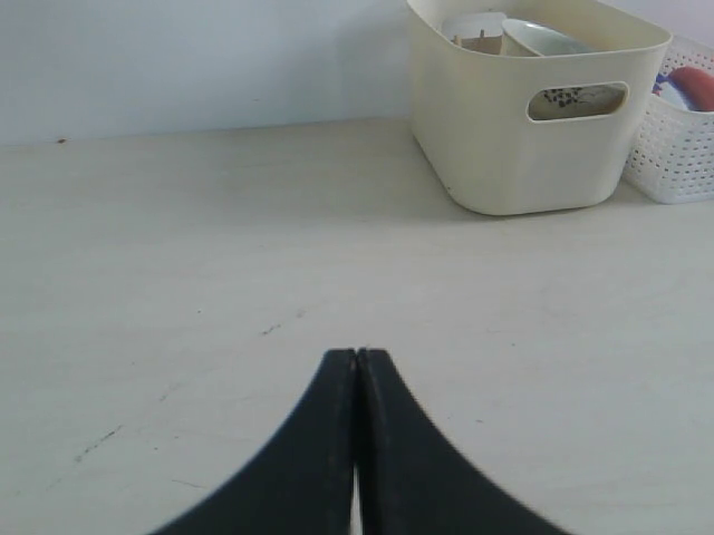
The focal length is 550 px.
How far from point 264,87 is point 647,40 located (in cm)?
39.6

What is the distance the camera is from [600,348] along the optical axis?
357 millimetres

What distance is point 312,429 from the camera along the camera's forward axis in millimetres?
83

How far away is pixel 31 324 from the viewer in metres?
0.393

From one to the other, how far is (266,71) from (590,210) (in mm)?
383

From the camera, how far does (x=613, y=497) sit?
0.904 ft

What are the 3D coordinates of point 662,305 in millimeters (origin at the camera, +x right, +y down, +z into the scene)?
(216, 44, 390)

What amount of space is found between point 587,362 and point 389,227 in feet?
0.649

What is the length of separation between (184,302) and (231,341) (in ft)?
0.195

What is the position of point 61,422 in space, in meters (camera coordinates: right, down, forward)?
(-0.171, 0.105, 0.324)

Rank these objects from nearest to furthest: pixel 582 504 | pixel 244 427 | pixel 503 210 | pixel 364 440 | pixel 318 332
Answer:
pixel 364 440 < pixel 582 504 < pixel 244 427 < pixel 318 332 < pixel 503 210

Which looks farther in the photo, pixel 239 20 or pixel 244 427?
pixel 239 20

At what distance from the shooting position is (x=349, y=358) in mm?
110

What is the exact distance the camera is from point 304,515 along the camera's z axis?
6.1 centimetres

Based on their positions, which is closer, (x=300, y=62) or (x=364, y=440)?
(x=364, y=440)

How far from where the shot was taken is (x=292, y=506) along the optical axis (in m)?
0.063

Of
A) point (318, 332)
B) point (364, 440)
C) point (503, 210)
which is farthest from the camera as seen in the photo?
point (503, 210)

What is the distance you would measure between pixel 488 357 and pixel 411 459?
292 mm

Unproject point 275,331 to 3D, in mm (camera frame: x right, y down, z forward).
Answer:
(-55, 61, 378)

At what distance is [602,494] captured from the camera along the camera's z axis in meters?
0.277

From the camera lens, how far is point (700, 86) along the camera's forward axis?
0.540 m

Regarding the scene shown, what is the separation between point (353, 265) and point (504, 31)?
231mm

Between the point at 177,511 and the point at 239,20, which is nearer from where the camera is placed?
the point at 177,511
